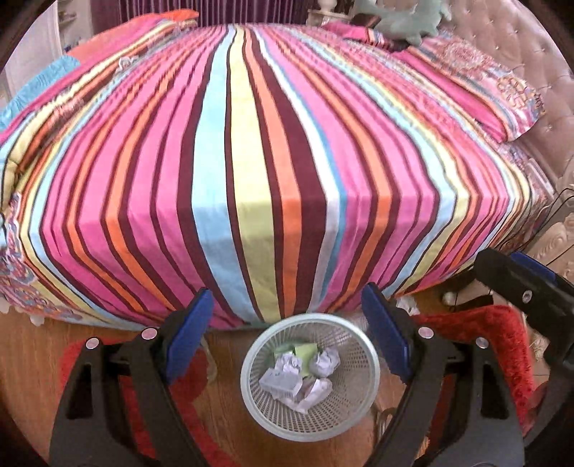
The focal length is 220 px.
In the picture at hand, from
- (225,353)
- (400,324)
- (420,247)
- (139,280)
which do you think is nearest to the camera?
(400,324)

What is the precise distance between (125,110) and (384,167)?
1.276 feet

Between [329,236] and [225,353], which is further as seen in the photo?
[225,353]

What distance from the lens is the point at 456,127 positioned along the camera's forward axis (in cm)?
32.7

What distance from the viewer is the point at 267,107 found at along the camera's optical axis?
24.4 cm

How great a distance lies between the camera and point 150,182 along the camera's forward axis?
0.584 feet

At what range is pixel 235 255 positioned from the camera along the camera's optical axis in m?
0.211

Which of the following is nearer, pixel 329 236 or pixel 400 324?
pixel 400 324

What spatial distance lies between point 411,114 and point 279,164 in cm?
28.8

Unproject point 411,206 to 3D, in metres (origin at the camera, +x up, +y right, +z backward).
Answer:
(0.029, 0.136, -0.213)

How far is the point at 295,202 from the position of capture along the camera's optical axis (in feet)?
0.623

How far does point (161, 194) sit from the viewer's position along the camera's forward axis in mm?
175

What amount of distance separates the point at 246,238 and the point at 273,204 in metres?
0.041

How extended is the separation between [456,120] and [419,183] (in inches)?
14.01

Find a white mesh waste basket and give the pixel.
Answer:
(370, 373)

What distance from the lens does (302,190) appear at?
0.633ft

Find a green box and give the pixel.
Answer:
(306, 350)

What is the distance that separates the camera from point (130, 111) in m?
0.237

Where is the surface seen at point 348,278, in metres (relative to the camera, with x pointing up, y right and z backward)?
(-0.062, 0.086, -0.292)
